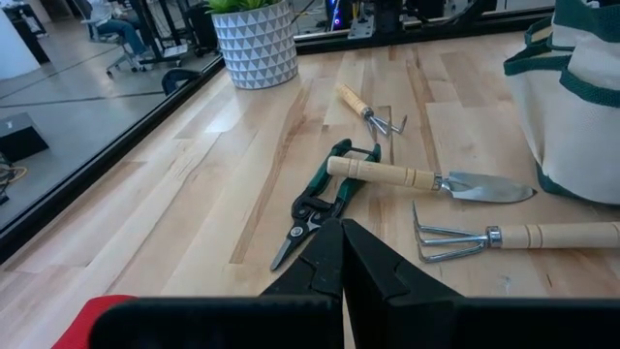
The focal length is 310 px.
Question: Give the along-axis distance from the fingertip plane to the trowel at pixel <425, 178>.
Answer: 15.6 cm.

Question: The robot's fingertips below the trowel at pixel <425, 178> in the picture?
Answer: Yes.

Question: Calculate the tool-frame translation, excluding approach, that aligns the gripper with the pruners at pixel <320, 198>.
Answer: Left: 0.4 cm and down: 6.5 cm.

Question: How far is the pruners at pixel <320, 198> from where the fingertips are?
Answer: 18.8 cm.

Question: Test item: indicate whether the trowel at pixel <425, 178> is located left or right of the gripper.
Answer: Right.

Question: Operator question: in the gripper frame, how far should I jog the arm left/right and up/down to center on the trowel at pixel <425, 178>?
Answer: Right: 8.6 cm and down: 3.7 cm.

